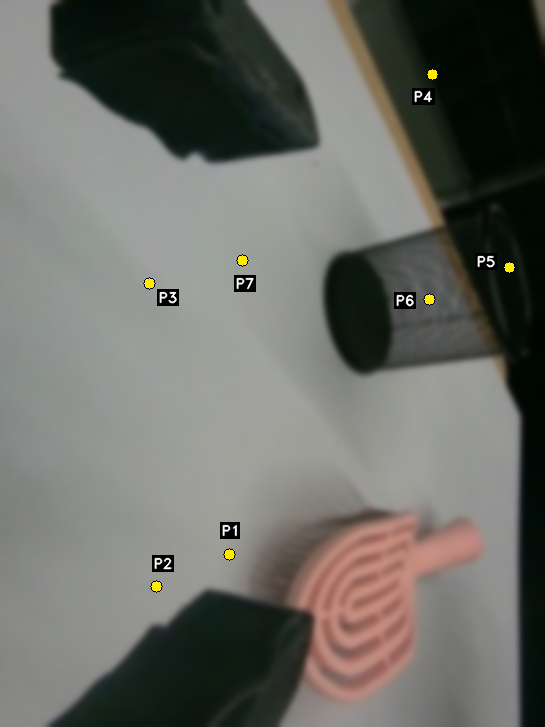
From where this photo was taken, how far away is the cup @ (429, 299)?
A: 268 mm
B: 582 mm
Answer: A
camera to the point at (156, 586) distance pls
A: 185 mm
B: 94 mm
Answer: A
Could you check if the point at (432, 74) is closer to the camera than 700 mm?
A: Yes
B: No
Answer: B
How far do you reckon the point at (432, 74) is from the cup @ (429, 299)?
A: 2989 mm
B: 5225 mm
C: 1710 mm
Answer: C
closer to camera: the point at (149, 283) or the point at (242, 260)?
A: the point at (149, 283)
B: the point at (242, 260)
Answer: A
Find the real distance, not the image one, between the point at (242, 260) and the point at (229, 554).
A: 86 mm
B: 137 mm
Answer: B
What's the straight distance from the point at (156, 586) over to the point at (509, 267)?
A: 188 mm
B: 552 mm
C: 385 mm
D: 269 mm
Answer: D
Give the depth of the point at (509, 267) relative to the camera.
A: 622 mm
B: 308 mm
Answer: B
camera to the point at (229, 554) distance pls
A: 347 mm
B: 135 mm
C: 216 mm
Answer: C
